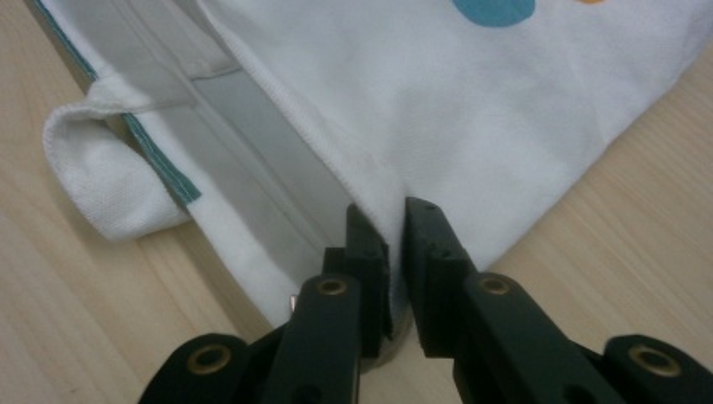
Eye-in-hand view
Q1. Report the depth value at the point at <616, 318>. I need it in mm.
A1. Close to 155 mm.

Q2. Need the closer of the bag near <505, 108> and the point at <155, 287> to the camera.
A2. The point at <155, 287> is in front.

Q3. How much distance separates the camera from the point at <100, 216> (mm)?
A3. Around 102 mm.

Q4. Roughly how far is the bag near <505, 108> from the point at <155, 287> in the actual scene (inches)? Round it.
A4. Straight line: 7 in.

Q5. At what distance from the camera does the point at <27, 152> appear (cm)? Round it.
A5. It's about 13 cm away.

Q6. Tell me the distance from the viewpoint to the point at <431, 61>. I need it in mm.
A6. About 172 mm.

